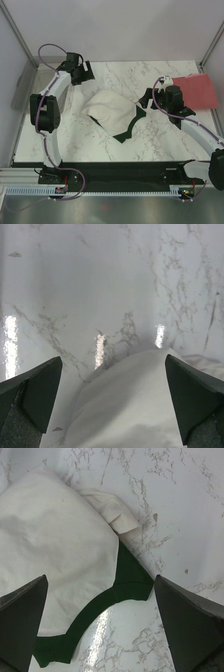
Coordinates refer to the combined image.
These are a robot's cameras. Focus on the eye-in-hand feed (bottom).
How far to the left or right of where the gripper is pointing is the dark green sleeve at 129,581, in meters? Number only. Count right as positive.
0.042
Looking down the gripper's axis, how far ahead of the tips is the dark green sleeve at 129,581, in meters? Number only.
0.075
